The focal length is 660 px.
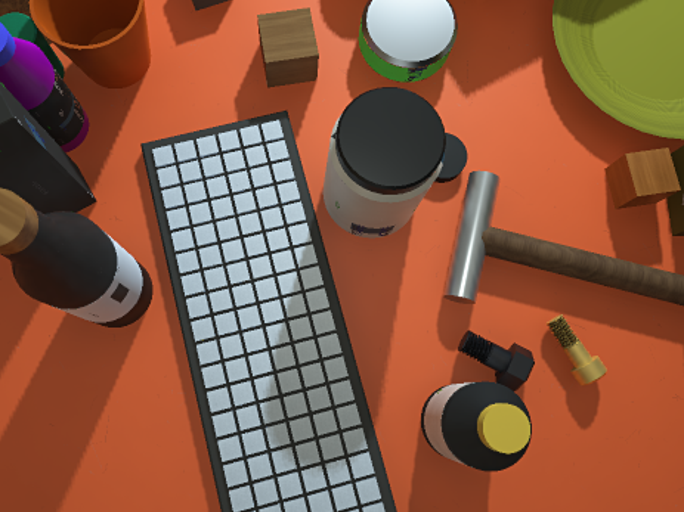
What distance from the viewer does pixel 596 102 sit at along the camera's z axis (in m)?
0.58

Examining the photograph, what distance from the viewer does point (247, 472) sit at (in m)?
0.51

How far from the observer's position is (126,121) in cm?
57.2

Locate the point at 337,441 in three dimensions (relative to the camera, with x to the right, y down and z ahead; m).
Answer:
(-0.004, 0.144, 0.512)

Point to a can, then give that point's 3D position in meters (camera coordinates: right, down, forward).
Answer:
(407, 31), at (0.056, -0.195, 0.572)

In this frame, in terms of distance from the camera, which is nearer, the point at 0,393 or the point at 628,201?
the point at 0,393

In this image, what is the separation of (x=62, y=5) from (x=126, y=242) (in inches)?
7.99

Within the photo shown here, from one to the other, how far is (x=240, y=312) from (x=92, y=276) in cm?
15.2

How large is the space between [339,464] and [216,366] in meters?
0.12

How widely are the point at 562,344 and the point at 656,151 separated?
0.18 meters

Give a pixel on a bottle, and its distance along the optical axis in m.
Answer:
(477, 425), 0.426 m

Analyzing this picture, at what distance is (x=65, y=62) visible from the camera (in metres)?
0.58

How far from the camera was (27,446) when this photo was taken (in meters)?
0.51

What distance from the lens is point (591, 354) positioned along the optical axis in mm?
559

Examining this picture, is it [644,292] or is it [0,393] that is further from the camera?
[644,292]

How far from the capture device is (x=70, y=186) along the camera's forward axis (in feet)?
1.65

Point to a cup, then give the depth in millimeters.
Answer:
(95, 14), 563 millimeters

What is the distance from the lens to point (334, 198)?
1.675 ft

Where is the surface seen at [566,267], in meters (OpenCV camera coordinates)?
(0.184, 0.010, 0.550)
